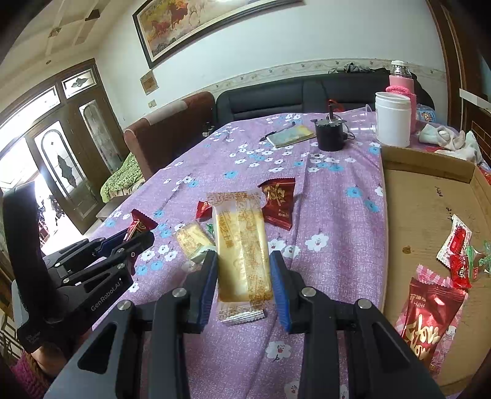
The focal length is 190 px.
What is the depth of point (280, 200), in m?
0.23
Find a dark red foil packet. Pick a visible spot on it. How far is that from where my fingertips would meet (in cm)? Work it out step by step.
Where the fingertips would meet: pixel (245, 258), depth ≈ 12.9 cm
Dark red foil packet: pixel (278, 190), depth ≈ 23.9 cm
Forward = object depth − fingertip depth = 23.9 − 12.9 = 11.0 cm
Right of the fingertips ≈ 4.3 cm
Down from the fingertips ≈ -5.7 cm
Straight-line distance = √(forward² + right² + down²) = √(11.0² + 4.3² + (-5.7)²) = 13.1 cm
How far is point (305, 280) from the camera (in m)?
0.16
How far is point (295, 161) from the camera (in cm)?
33.7
